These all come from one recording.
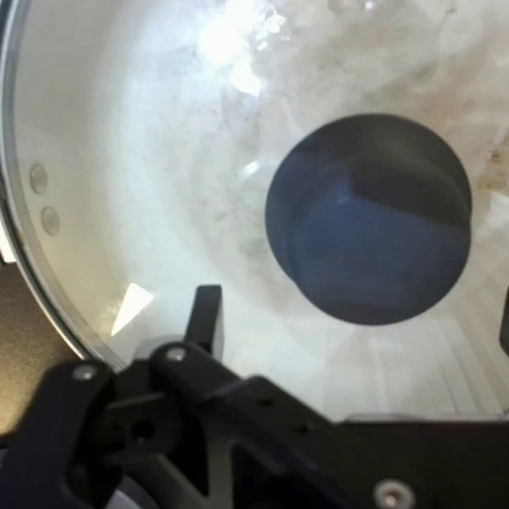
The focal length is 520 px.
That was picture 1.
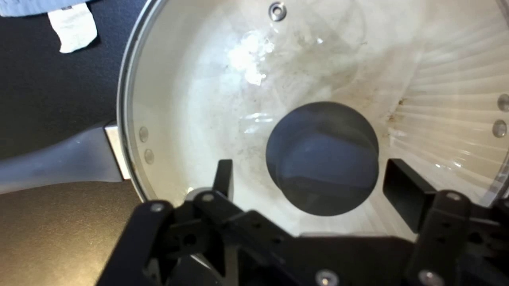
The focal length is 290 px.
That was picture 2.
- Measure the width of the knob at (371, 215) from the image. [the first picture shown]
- ~6 centimeters
